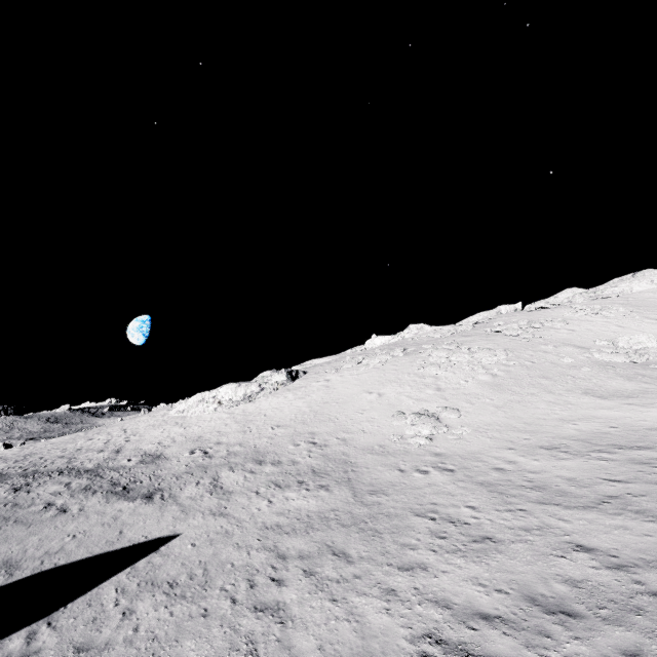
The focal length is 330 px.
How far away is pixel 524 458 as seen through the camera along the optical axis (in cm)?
1512

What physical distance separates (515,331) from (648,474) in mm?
25256

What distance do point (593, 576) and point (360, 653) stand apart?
585cm

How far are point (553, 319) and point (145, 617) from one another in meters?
43.8

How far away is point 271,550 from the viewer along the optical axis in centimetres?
1117

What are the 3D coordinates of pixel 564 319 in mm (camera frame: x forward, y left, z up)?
(38250, -27432, 1016)

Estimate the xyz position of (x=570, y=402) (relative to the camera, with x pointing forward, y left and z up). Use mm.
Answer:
(20219, -14880, -4581)

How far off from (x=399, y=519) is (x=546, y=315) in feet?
128

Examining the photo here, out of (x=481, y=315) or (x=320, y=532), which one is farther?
(x=481, y=315)

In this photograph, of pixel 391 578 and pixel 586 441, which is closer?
pixel 391 578

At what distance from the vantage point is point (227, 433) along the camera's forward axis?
86.1 ft

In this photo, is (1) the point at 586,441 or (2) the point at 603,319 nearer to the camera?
(1) the point at 586,441

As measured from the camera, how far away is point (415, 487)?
14180mm

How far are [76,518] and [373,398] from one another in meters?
19.6

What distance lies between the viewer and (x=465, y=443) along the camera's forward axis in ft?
58.0

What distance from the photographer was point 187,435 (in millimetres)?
27969

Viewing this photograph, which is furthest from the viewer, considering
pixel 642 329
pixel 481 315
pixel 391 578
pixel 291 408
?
pixel 481 315

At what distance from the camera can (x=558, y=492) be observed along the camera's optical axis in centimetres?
1188

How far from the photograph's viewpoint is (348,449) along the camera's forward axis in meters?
19.4

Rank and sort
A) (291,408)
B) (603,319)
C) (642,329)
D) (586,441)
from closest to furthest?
(586,441), (291,408), (642,329), (603,319)

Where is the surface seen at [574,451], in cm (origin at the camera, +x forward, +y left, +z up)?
(1500, -1123, -560)

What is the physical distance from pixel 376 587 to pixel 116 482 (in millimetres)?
16833

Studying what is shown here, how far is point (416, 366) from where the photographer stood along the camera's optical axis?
3184 cm
